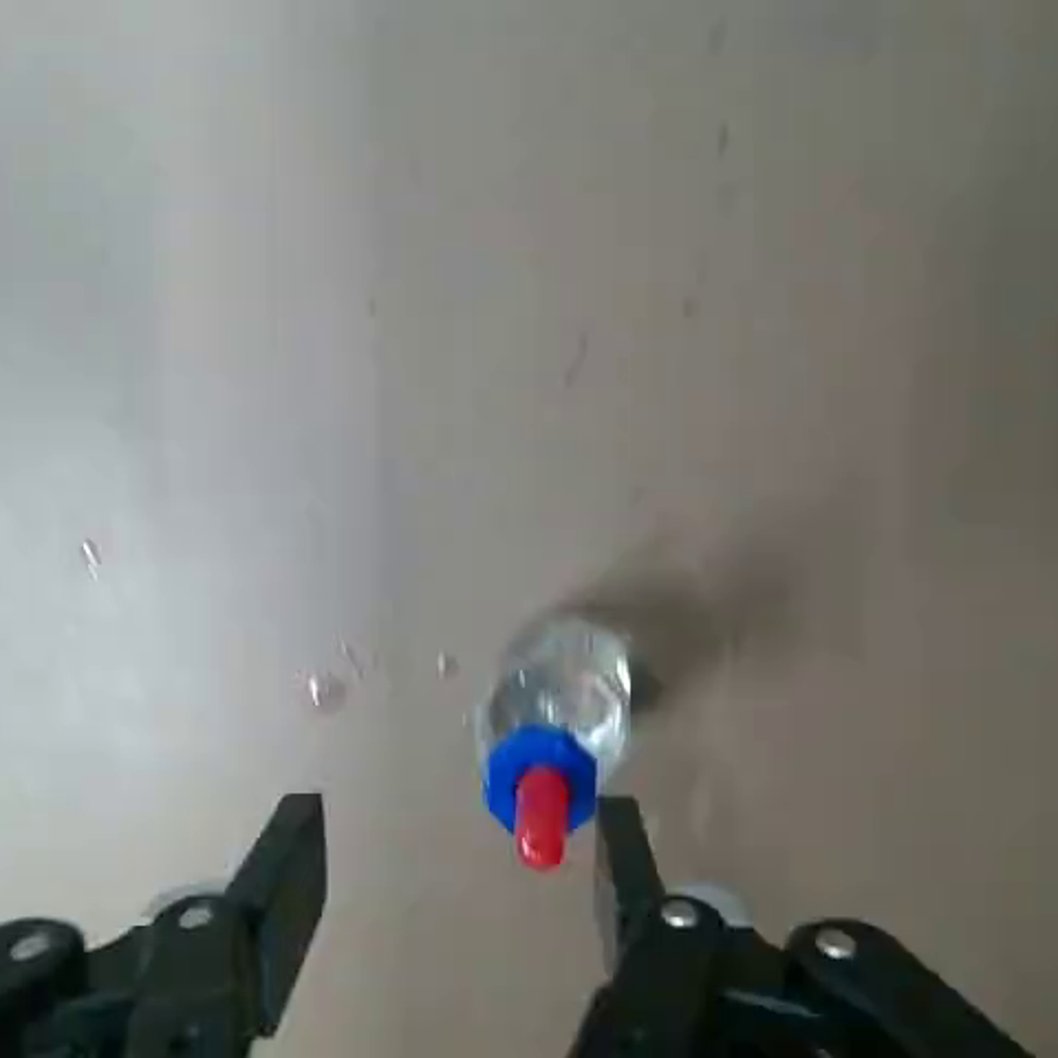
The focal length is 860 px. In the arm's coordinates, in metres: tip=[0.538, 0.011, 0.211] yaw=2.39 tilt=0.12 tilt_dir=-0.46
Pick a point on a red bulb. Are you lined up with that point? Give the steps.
Red bulb: at (543, 794)
Spot straight below the gripper: (549, 588)
Gap right in the image ~ 0.007 m
Gap up in the image ~ -0.034 m
Image right, in the arm's axes = (cos(yaw), sin(yaw)) = (cos(2.39), sin(2.39)) = (-0.731, 0.683)
Image up, in the arm's axes = (-sin(yaw), cos(yaw)) = (-0.683, -0.731)
Move = gap right * image right + gap up * image up = 0.007 * (-0.731, 0.683) + (-0.034) * (-0.683, -0.731) = (0.018, 0.030) m
Goal = tip + move = (0.538, 0.011) + (0.018, 0.030) = (0.556, 0.041) m
Length of the move = sqrt(0.018**2 + 0.030**2) = 0.035 m
Lined up (within 0.02 m)? 0.035 >= 0.02, so no
